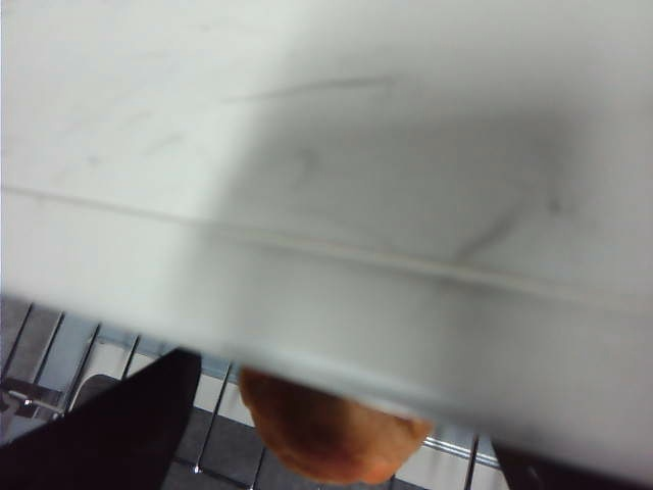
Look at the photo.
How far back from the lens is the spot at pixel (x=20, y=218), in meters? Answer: 0.061m
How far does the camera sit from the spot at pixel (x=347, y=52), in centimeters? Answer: 5.9cm
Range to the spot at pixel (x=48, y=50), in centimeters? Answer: 7.3cm
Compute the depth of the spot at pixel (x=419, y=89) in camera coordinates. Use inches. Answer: 2.2in
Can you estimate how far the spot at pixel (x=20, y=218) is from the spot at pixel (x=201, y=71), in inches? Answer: 1.2in
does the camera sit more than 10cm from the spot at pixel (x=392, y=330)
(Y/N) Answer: N
